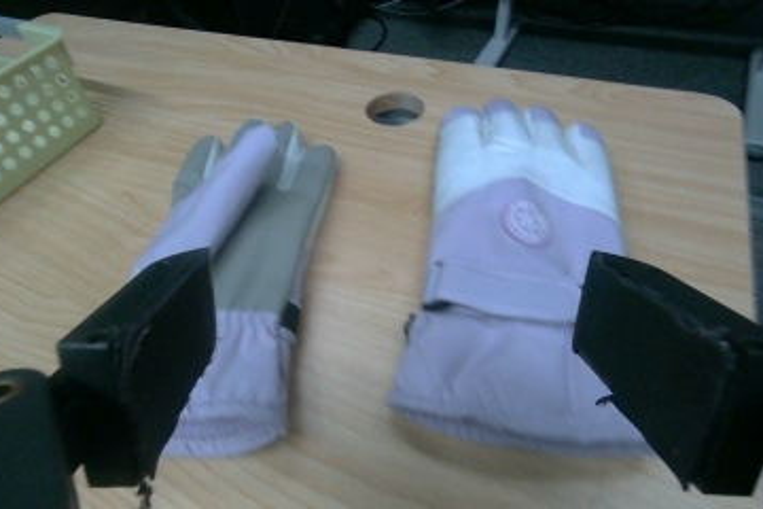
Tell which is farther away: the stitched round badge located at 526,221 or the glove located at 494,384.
I think the stitched round badge.

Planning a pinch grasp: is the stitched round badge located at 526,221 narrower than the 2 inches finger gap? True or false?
True.

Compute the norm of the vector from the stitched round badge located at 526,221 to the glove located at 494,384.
9.5 centimeters

